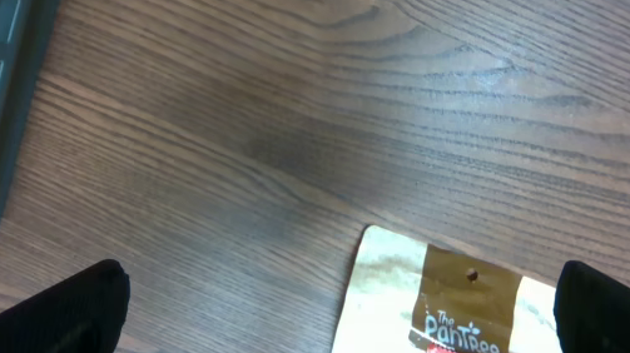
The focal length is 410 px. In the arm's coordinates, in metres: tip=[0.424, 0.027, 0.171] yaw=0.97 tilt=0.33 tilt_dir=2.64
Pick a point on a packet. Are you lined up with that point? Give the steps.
Packet: pixel (441, 308)
Spot straight below the gripper: (344, 158)
Offset right in the picture ≈ 0.070 m
Offset up in the picture ≈ -0.104 m
Picture right, in the arm's axes = (cos(yaw), sin(yaw)) = (cos(0.97), sin(0.97)) = (0.565, 0.825)
Picture up, in the arm's axes = (-sin(yaw), cos(yaw)) = (-0.825, 0.565)
Move = offset right × picture right + offset up × picture up = 0.070 × (0.565, 0.825) + (-0.104) × (-0.825, 0.565) = (0.125, -0.001) m
Target = tip + move = (0.424, 0.027) + (0.125, -0.001) = (0.549, 0.026) m
Length of the move = √(0.125² + (-0.001)²) = 0.125 m
Lined up (within 0.02 m)? 0.125 ≥ 0.02, so no
